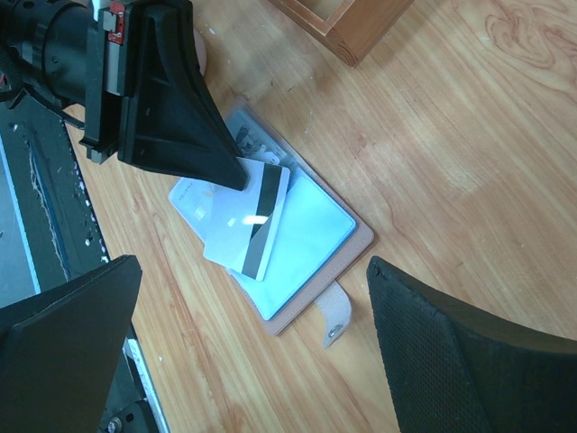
> How far must I push the gripper forward so the fingertips line up with the white VIP card at pixel x=244, y=218? Answer in meters. Answer in a sentence.
Looking down the gripper's axis, the fingertips are behind the white VIP card at pixel x=244, y=218 by 0.100 m.
> For alignment with the white VIP card at pixel x=244, y=218, what lateral step should the arm take? Answer in meters. Answer in a sentence.
For the fingers to line up with the white VIP card at pixel x=244, y=218, the hand should shift 0.009 m left.
